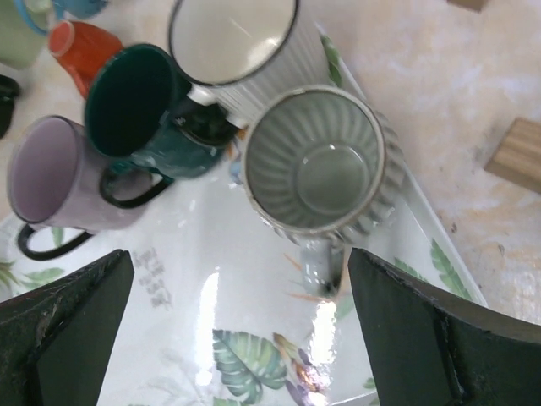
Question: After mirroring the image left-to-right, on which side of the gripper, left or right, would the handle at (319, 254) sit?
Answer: left

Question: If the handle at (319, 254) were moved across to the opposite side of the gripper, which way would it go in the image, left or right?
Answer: left

